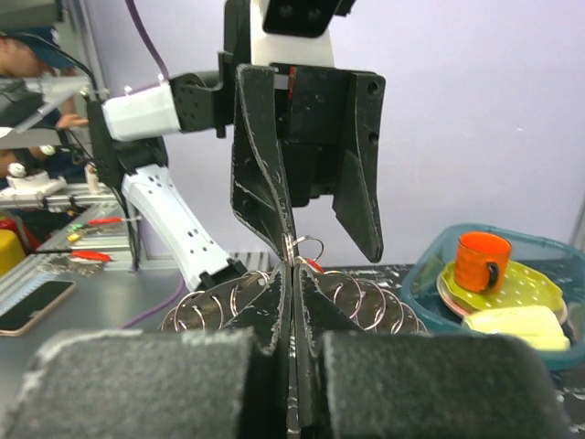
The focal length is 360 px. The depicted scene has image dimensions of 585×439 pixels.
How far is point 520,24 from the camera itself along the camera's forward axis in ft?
2.089

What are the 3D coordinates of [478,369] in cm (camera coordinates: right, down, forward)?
(1.6, 1.3, 3.2)

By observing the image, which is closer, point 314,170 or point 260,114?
point 260,114

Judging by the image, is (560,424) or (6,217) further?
(6,217)

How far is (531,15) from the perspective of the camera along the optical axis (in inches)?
24.85

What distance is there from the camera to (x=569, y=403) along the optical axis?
0.099 feet

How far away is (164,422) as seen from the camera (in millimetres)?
30

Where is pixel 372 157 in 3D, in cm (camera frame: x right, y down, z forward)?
(5.0, -4.3, 23.4)

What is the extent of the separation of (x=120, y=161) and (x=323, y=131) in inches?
14.23

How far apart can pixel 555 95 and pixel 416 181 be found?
0.304m

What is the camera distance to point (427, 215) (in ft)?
2.599

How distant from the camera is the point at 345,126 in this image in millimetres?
246

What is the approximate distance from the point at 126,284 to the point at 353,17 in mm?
680

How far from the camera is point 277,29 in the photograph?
0.225 m

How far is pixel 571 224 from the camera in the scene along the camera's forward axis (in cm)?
80.4

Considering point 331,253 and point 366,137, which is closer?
point 366,137

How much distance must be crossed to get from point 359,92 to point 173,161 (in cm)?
59.7

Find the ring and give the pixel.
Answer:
[202, 316]
